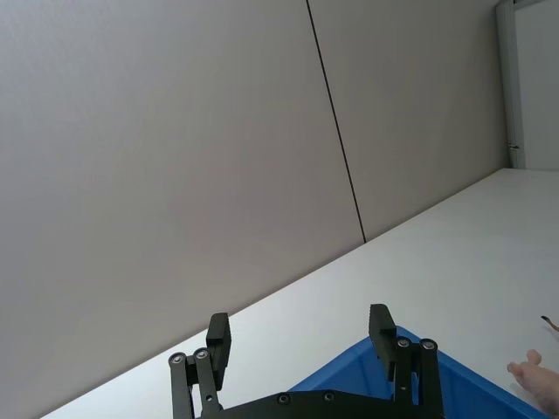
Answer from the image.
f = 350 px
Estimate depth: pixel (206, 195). roughly 50 cm
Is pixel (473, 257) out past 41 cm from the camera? yes
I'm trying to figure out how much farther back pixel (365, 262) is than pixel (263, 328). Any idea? roughly 10 cm
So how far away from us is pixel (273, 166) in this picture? roughly 54 cm
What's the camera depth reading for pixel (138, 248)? roughly 47 cm
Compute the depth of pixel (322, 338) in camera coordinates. roughly 44 cm
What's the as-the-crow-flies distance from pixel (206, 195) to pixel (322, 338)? roughly 25 cm
